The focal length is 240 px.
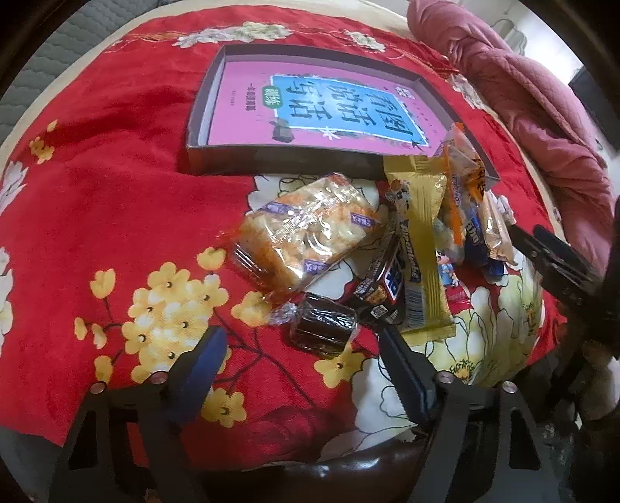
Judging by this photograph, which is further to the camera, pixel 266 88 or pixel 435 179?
pixel 266 88

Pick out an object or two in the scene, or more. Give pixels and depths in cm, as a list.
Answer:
- dark wrapped snack [324, 330]: 11.5 cm
- rice-cracker pack [306, 236]: 12.5 cm
- shallow box [217, 159]: 13.5 cm

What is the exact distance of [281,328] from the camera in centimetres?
12.5

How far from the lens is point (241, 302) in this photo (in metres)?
0.125

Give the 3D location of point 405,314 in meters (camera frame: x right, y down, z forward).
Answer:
(0.063, 0.032, 0.140)

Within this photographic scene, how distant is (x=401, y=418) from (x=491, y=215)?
0.563 feet

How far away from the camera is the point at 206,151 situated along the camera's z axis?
12.7 cm

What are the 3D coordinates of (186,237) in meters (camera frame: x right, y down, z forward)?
(-0.071, -0.016, 0.129)

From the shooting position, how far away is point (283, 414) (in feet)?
0.344

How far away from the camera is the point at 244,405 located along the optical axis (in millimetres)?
101

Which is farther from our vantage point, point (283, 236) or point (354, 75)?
point (354, 75)

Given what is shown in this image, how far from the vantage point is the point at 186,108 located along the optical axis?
170 mm

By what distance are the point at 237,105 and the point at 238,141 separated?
58mm

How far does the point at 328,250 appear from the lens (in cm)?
12.7

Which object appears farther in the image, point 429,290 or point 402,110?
point 402,110

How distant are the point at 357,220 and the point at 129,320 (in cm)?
14.5

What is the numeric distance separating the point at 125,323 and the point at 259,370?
0.080 metres

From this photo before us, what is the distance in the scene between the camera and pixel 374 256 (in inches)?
5.85
